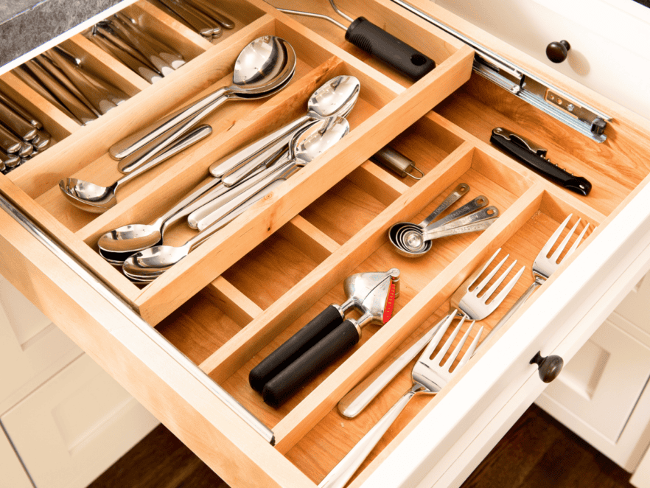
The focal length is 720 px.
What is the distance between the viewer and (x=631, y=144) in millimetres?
913

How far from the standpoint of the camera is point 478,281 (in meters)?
0.88

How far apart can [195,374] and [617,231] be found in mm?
461

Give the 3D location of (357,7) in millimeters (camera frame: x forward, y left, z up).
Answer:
(1088, -49, 359)

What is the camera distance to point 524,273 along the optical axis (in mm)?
888

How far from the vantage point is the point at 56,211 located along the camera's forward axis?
0.86 m

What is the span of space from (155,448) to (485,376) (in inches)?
43.3

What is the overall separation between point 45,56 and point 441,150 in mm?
578

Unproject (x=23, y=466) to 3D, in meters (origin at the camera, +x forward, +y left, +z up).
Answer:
(1.29, 0.54, -0.40)

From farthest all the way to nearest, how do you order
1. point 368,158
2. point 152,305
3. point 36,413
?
point 36,413 → point 368,158 → point 152,305

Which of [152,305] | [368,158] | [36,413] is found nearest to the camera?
[152,305]

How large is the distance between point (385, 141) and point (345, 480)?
1.41ft

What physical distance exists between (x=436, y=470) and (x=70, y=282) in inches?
16.2

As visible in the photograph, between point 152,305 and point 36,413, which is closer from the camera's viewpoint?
point 152,305

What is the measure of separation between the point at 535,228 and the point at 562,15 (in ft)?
1.02

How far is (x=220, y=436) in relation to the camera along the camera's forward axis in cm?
64

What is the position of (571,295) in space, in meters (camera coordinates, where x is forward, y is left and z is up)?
(0.71, -0.24, -0.05)

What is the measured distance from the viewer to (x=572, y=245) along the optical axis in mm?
891

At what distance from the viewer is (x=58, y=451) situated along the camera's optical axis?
1.34 metres

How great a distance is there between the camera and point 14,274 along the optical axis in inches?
32.1

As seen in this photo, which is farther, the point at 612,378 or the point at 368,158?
the point at 612,378

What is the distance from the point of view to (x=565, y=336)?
0.81 meters

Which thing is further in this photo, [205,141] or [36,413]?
[36,413]
